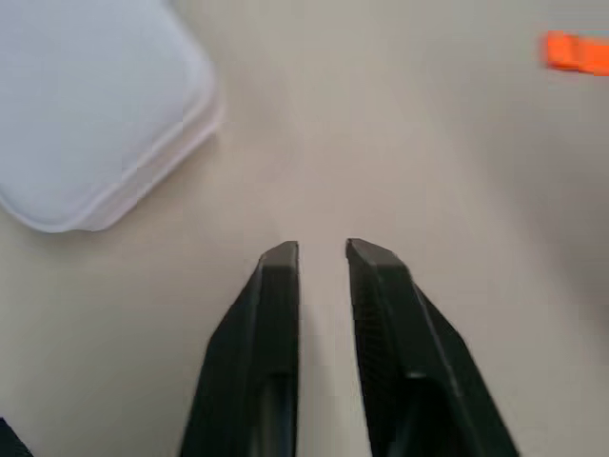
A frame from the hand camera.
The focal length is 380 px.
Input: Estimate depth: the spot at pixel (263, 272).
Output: That's 7.3cm.
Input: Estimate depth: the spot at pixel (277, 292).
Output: That's 6.8cm.
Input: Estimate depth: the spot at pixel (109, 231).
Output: That's 13.5cm.
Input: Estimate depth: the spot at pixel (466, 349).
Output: That's 6.2cm.
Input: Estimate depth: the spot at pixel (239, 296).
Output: That's 7.0cm.
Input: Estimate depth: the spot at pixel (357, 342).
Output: That's 8.2cm.
